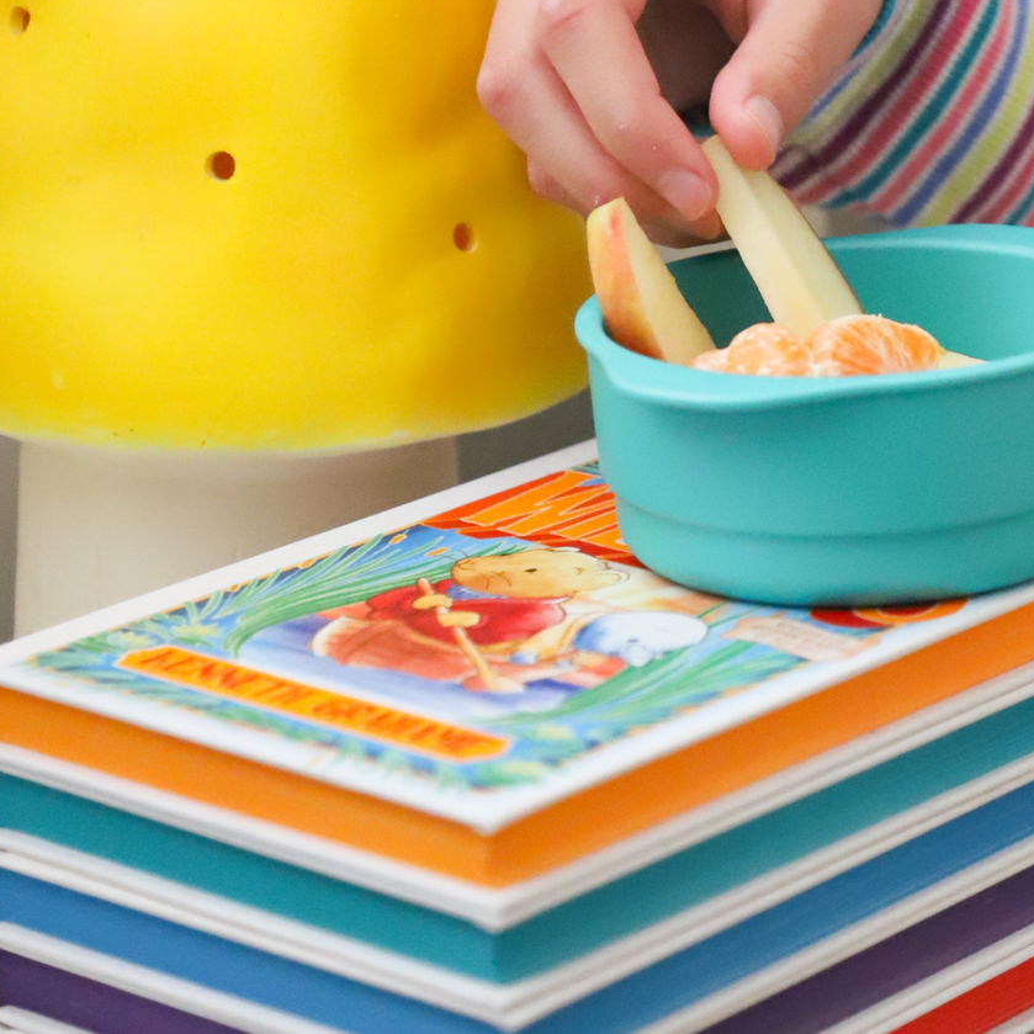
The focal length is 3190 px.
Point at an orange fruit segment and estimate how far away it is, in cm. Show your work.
Pixel: (870, 346)
Opposite edges: (811, 349), (939, 345)
Apparent size = √((939 − 811)² + (349 − 345)²) = 128 px
Physical size ≈ 2.7 cm
Depth = focal length × physical size ÷ apparent size = 3190 × 2.7 ÷ 128 = 67.3 cm
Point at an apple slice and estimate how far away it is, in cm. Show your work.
Pixel: (779, 248)
Opposite edges: (709, 138), (827, 322)
Apparent size = √((827 − 709)² + (322 − 138)²) = 219 px
Physical size ≈ 4.9 cm
Depth = focal length × physical size ÷ apparent size = 3190 × 4.9 ÷ 219 = 71.4 cm
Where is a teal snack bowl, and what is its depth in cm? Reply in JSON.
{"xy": [883, 433], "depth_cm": 64.4}
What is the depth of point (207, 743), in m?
0.606
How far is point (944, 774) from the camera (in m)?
0.645
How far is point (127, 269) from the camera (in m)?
0.751
